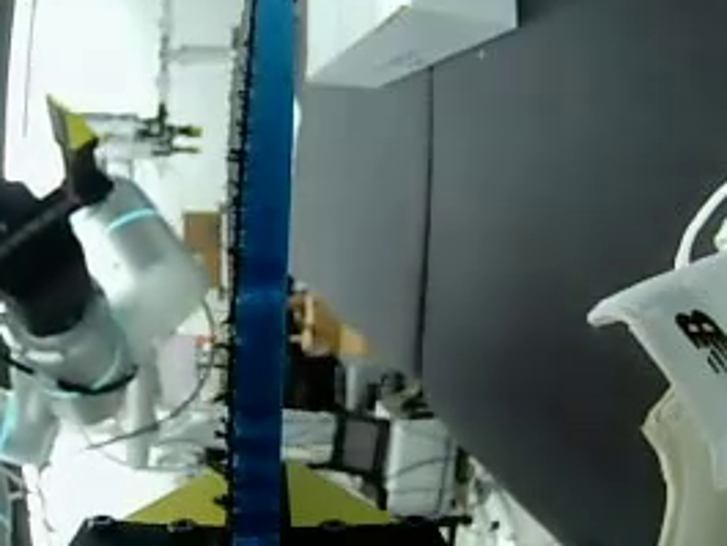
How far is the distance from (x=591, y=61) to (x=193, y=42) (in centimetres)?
477.0

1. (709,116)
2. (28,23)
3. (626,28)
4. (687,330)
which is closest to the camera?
(687,330)

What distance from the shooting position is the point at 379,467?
202.1 cm

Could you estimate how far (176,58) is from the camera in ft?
12.37

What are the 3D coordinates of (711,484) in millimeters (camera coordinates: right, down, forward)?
(134, 78, 180)

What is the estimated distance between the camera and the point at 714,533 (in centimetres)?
17.8

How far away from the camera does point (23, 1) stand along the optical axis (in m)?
3.91

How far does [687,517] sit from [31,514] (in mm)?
5454

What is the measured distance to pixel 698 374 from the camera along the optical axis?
12.0cm

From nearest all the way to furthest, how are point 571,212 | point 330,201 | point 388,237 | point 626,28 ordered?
point 626,28 → point 571,212 → point 388,237 → point 330,201

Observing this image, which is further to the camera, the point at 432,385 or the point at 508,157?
the point at 432,385

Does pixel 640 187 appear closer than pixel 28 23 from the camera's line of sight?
Yes

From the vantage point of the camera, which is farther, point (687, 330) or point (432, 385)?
point (432, 385)

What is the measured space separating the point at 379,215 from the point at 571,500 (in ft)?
1.65

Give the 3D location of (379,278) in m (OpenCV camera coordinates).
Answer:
(0.023, 0.007, 0.818)

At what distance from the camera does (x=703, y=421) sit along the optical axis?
0.12 meters

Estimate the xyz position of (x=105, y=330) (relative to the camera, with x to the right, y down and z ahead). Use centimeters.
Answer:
(-21.3, 4.9, 44.8)

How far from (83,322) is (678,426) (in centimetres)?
41.4

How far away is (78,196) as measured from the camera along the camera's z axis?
0.35 metres

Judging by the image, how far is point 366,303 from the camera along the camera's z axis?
0.87 m

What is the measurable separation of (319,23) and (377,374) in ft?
6.48

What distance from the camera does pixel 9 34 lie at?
3.87 m

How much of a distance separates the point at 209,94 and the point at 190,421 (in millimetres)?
3056
